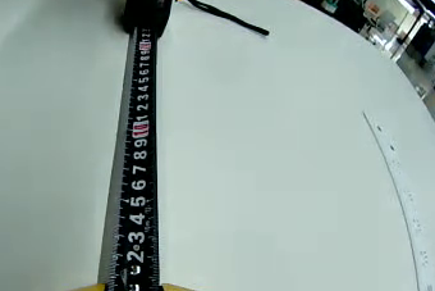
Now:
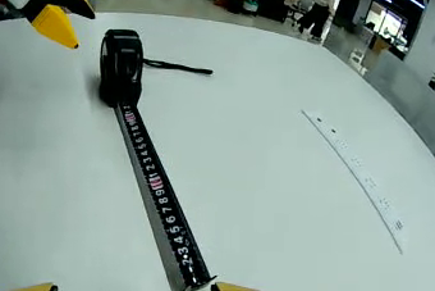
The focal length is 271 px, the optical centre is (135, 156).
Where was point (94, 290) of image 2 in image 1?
[1, 246]
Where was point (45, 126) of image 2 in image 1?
[41, 38]
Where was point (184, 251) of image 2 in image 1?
[138, 239]
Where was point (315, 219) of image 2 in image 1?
[344, 251]
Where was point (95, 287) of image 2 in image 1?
[4, 243]
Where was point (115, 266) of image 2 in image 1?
[41, 224]
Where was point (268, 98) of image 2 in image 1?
[327, 83]
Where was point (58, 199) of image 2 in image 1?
[12, 119]
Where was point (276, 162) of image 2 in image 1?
[319, 158]
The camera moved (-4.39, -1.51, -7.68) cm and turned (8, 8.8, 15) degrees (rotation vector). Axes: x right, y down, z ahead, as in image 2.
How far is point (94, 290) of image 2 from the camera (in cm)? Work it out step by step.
Match in image 1: (1, 246)
Lens distortion: too large to triangulate
Depth by eye ≈ 18.8 cm
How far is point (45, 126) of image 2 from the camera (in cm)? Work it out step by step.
Match in image 1: (41, 38)
Lens distortion: too large to triangulate
Depth by eye ≈ 30.8 cm
